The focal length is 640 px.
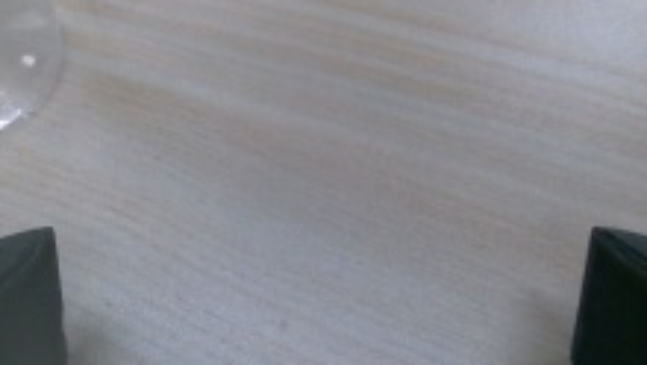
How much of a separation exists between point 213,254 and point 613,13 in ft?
0.346

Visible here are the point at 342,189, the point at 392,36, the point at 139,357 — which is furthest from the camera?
the point at 392,36

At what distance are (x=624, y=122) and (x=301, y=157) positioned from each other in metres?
0.066

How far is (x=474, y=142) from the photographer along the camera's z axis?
129 millimetres

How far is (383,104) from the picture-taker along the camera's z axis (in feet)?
0.434

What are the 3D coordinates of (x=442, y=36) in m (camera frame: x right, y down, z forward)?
(0.025, -0.031, 0.144)

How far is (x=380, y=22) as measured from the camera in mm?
144

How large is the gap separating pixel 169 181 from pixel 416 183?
46 millimetres

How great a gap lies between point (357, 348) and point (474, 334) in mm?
20

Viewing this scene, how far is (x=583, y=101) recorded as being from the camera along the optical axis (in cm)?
13.7

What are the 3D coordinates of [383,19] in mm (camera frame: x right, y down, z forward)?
(13, -36, 145)

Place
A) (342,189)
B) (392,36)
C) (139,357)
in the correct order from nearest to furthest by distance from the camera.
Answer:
(139,357) < (342,189) < (392,36)

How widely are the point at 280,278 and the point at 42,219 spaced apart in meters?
0.045

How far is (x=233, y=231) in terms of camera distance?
11.4 cm

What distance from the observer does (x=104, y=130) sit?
124 millimetres

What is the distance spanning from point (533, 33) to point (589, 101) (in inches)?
0.79

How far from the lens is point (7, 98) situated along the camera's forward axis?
120 mm

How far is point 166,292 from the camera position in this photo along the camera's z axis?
0.350 ft

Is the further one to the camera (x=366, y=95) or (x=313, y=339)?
(x=366, y=95)

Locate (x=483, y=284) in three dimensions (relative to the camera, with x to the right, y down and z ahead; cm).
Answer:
(2.7, 1.8, 11.3)

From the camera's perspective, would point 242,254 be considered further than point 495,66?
No

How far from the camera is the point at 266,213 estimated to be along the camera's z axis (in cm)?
11.7

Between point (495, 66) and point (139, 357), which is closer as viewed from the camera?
point (139, 357)
